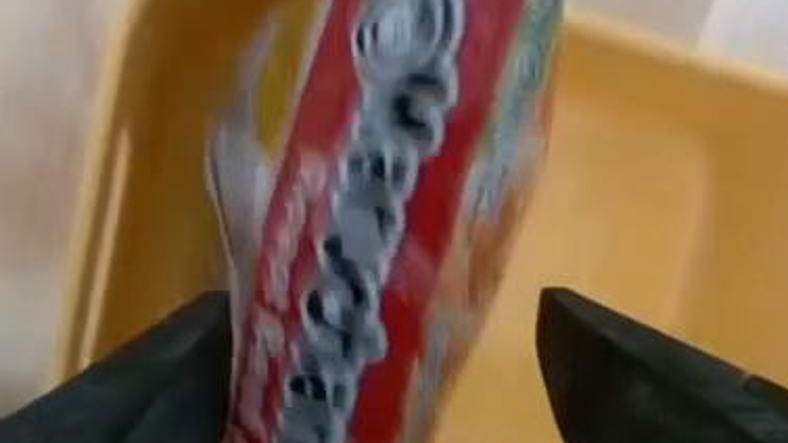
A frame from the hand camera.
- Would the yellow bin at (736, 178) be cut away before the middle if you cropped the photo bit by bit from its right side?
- Yes
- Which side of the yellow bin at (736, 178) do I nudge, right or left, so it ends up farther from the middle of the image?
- Left
